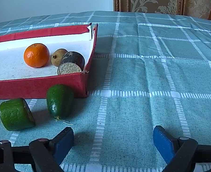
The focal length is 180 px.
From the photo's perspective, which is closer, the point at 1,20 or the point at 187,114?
the point at 187,114

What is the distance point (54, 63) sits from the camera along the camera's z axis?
26.8cm

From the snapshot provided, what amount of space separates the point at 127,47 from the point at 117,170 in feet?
0.816

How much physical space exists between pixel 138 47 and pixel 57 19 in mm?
356

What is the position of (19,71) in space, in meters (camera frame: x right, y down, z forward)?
(-0.148, -0.026, 0.276)

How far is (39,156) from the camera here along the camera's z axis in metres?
0.075

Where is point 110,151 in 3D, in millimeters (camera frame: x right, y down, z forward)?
(4, 58, 150)

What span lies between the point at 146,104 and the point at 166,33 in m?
0.279

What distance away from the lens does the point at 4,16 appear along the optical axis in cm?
79.9

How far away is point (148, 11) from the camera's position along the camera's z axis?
2.786 ft

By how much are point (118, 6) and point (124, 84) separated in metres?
0.689

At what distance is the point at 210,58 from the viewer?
0.298m

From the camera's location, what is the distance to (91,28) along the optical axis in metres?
0.351

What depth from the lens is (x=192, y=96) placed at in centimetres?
20.8

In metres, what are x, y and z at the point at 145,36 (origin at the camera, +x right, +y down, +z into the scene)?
(0.091, -0.115, 0.391)

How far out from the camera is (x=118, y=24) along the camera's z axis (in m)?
0.474

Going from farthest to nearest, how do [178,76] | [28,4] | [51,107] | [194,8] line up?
[194,8] > [28,4] > [178,76] > [51,107]

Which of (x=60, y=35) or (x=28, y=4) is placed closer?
(x=60, y=35)

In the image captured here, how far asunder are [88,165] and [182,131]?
9.9 cm

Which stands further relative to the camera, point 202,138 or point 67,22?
point 67,22

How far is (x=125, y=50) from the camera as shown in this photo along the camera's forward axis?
32.3cm

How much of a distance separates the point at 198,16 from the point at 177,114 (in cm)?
103.8

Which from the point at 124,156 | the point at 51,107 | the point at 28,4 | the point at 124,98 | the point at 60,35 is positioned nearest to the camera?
the point at 124,156
